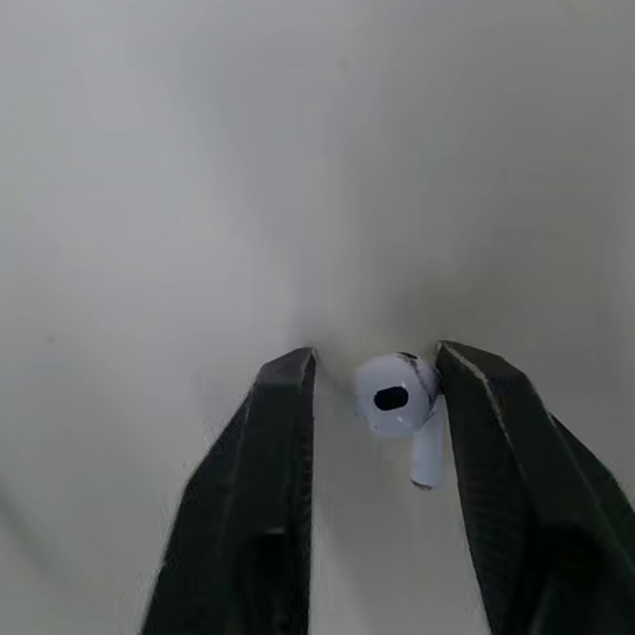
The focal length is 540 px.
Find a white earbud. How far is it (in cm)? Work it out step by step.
Pixel: (402, 403)
Endpoints: (385, 436), (438, 393)
Apparent size = sqrt((438 - 385)^2 + (436 - 393)^2) = 68 px
Physical size ≈ 1.3 cm
Distance from the camera = focal length * physical size / apparent size = 540 * 1.3 / 68 = 10.3 cm
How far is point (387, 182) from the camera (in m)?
0.089
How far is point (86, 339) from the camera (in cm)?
11.1
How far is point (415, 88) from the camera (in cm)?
8.3
